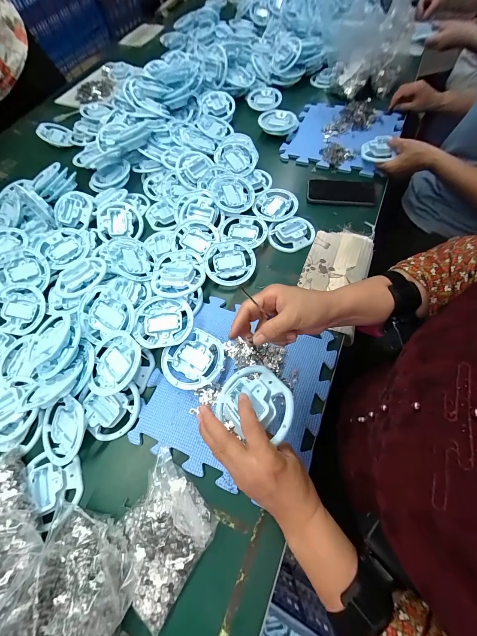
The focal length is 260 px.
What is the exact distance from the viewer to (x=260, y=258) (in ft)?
1.827

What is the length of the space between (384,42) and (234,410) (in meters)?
1.148

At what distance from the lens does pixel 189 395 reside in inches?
16.90

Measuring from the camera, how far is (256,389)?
0.310 m

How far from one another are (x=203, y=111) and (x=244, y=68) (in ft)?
0.955

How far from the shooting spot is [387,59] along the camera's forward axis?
0.853 meters

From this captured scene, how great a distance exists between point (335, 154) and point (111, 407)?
2.564 ft

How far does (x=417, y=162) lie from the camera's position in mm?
575

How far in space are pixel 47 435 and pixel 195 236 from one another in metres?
0.456

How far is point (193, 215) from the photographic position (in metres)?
0.584

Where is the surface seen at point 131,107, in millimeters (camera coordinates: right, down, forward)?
(-324, -636, 780)

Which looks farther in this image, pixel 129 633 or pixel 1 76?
pixel 1 76

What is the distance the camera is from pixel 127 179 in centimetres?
68.8

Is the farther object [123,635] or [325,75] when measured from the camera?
[325,75]

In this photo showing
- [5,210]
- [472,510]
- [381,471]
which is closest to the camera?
[472,510]

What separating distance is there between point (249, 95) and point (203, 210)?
21.67 inches

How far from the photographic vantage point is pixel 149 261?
0.565 m

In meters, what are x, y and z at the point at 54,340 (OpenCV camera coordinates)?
(-0.315, 0.039, 0.443)

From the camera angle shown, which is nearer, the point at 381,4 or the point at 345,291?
the point at 345,291

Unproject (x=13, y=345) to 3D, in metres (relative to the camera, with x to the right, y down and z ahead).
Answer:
(-0.424, 0.051, 0.488)

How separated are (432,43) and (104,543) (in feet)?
5.375

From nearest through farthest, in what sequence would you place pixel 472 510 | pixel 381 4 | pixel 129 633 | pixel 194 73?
pixel 472 510 → pixel 129 633 → pixel 194 73 → pixel 381 4

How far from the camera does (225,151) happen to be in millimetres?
679
